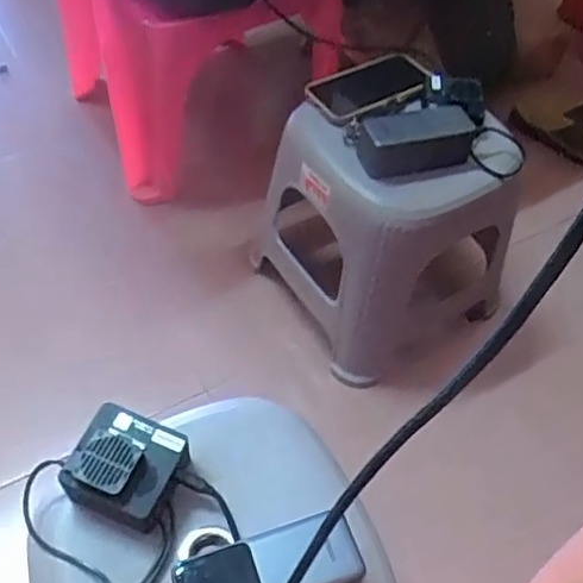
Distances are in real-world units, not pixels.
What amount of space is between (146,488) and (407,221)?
0.425 metres

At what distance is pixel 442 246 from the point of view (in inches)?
32.00

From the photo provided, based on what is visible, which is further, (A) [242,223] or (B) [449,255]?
(A) [242,223]

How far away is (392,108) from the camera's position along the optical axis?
87.9 cm

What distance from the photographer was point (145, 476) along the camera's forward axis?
506 millimetres

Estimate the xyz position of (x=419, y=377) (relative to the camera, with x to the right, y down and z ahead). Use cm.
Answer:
(19.5, 13.1, 101.6)

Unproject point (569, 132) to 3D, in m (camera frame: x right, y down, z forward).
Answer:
(0.526, -0.301, 1.260)

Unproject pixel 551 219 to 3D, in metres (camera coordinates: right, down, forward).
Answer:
(0.466, -0.129, 1.193)

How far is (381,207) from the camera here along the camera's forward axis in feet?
2.544

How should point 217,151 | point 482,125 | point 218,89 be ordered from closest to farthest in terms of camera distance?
point 482,125 → point 218,89 → point 217,151

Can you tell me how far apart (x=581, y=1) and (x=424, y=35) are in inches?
16.05

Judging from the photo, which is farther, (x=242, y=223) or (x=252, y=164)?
(x=252, y=164)

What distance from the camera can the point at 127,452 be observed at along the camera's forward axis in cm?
50.5

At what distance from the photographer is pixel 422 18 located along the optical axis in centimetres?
120.8

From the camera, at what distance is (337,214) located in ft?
2.605

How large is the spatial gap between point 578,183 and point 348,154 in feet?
2.077

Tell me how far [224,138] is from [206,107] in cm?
14.2

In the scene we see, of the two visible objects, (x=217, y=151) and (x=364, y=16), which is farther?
(x=217, y=151)

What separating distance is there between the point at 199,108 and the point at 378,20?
1.166 ft

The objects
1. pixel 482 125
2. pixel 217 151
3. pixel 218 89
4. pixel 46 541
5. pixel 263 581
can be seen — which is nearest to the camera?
pixel 263 581

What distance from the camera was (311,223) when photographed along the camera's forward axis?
3.714ft

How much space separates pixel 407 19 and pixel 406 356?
2.028ft

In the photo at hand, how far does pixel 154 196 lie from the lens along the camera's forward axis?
1.115 m
